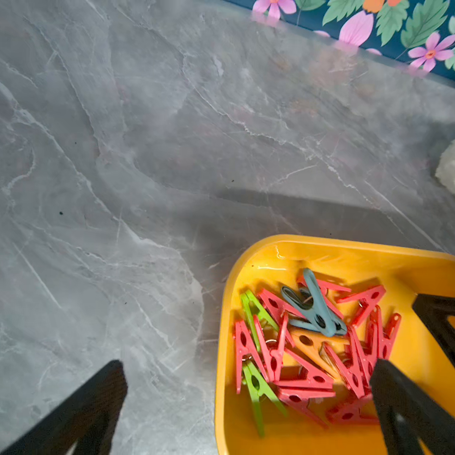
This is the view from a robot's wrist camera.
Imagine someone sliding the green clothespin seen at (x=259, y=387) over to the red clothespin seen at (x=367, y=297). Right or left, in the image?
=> Right
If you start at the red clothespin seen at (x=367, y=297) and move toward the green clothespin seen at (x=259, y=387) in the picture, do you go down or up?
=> Down
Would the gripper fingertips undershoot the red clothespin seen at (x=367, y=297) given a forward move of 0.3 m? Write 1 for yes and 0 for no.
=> 0
